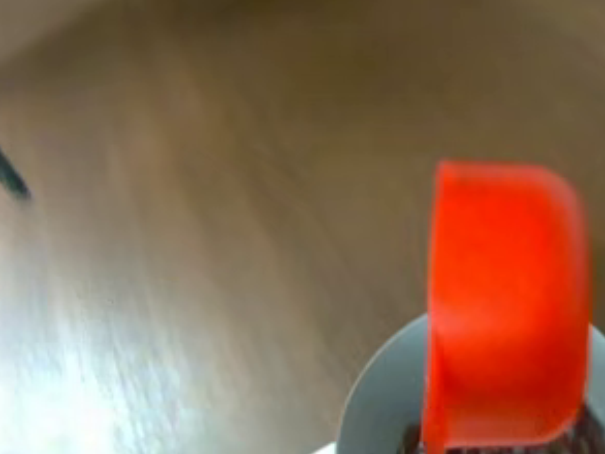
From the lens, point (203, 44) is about 74.3 centimetres away.
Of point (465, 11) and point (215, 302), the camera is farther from point (465, 11).
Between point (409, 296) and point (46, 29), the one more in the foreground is point (409, 296).
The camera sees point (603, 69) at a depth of 45.9 centimetres.
